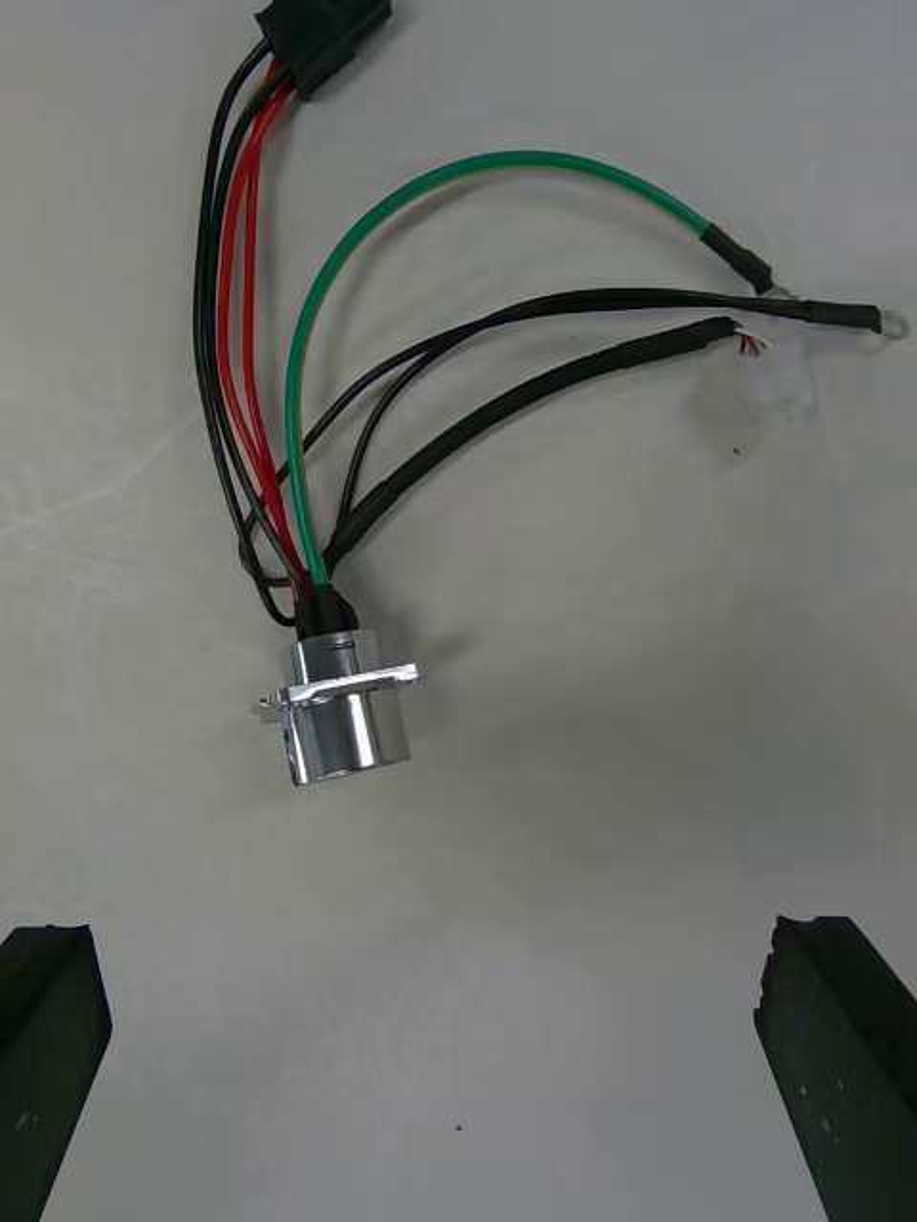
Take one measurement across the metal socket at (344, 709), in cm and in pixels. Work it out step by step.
Real span ≈ 2.9 cm
Opposite edges: (327, 635), (359, 771)
Span in pixels = √((359 − 327)² + (771 − 635)²) = 140 px
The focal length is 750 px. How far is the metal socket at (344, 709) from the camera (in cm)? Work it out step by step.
Distance from the camera = focal length × real span ÷ span in pixels = 750 × 2.9 ÷ 140 = 15.5 cm
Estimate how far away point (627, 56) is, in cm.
15.2
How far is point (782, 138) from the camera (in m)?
0.16
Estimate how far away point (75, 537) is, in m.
0.17
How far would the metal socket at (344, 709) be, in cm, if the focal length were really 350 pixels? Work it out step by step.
Distance from the camera = focal length × real span ÷ span in pixels = 350 × 2.9 ÷ 140 = 7.2 cm
